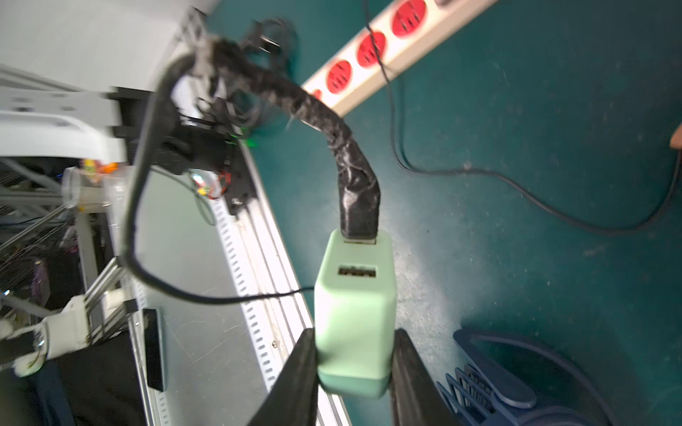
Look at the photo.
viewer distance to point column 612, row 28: 7.7 in
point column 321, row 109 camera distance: 3.0 in
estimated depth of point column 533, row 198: 8.5 in
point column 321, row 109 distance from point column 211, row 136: 14.1 in
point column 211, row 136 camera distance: 14.3 in
